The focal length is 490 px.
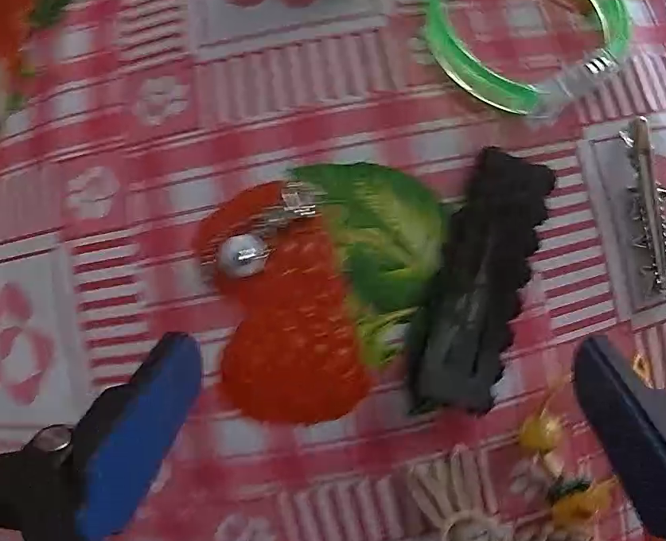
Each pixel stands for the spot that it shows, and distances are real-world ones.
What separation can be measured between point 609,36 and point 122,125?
0.183 meters

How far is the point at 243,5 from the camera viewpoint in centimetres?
15.9

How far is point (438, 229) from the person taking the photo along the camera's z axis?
0.496 ft

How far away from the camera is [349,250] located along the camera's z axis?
0.498 feet

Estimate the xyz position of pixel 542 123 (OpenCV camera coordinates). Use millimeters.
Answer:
(71, -49, 152)

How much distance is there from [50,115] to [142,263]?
71 millimetres

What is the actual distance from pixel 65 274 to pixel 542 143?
17.2 centimetres

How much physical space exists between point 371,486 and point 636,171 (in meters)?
0.140

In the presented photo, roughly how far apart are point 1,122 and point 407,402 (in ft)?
0.610

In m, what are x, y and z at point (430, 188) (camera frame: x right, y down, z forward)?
(0.031, -0.026, 0.152)

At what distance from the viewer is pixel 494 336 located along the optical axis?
143mm

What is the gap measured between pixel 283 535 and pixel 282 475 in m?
0.023

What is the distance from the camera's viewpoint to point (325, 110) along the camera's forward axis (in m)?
0.155

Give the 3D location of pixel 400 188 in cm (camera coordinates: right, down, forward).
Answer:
(2.1, -2.6, 15.2)

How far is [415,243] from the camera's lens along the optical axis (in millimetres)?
151

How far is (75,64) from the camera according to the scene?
0.160 meters

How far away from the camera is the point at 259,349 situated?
15.1 centimetres

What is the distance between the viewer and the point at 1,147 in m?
0.160
